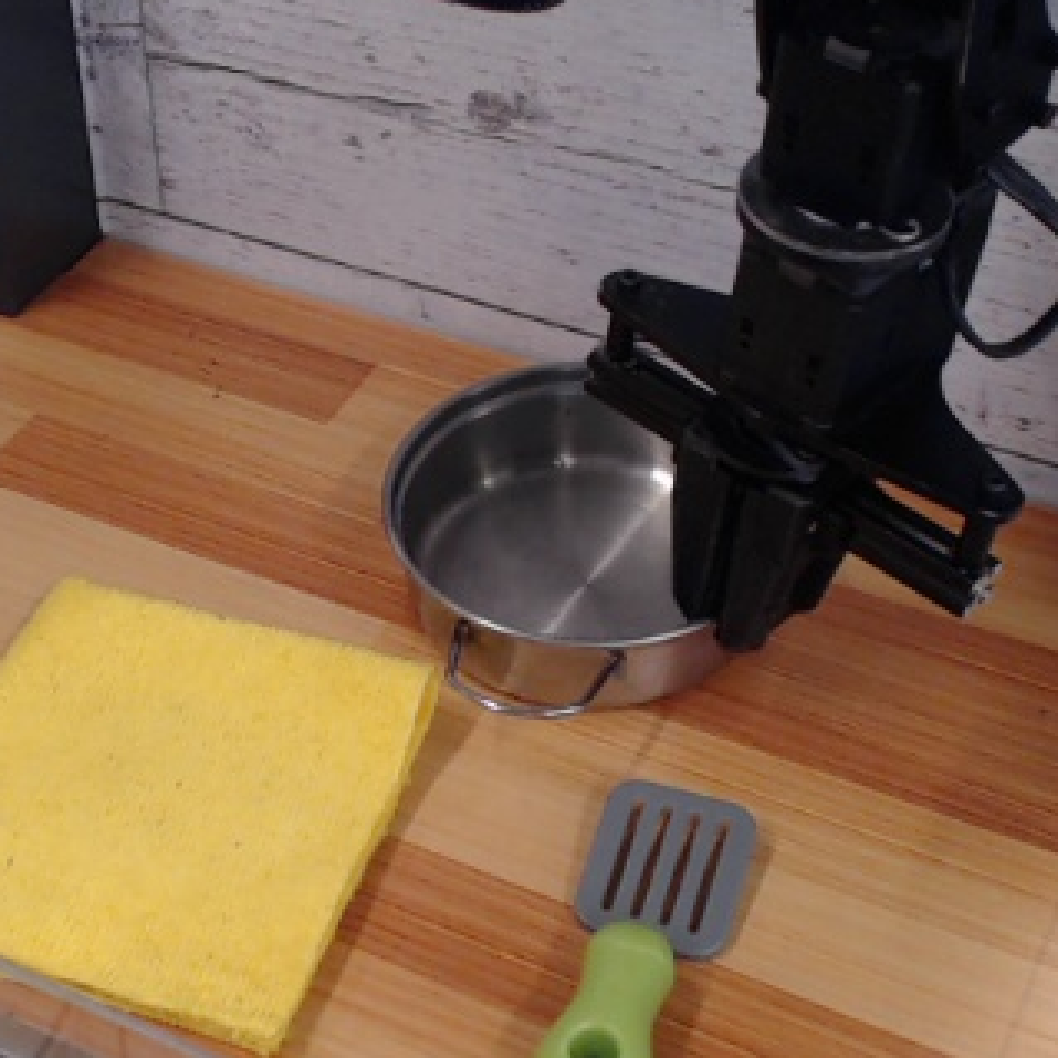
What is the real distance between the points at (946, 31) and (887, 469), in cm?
8.3
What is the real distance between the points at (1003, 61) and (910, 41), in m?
0.016
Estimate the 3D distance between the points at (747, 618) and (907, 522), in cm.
4.4
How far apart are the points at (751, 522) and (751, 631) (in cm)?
2.5
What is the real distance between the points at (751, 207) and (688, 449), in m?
0.064
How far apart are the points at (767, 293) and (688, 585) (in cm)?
8.0
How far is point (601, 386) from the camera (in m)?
0.453
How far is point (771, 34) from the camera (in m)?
0.370
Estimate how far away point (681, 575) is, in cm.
45.1
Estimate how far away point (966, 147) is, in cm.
35.9
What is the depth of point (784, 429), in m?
0.407
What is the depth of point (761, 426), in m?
0.410
